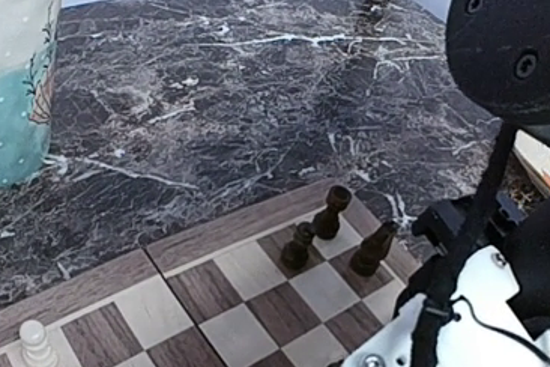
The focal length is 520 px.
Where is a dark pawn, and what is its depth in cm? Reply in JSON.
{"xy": [326, 223], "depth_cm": 30.0}
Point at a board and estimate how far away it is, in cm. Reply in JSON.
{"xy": [188, 336], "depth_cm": 23.8}
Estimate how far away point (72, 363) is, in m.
0.209
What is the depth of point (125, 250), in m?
0.285
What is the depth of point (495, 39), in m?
0.095
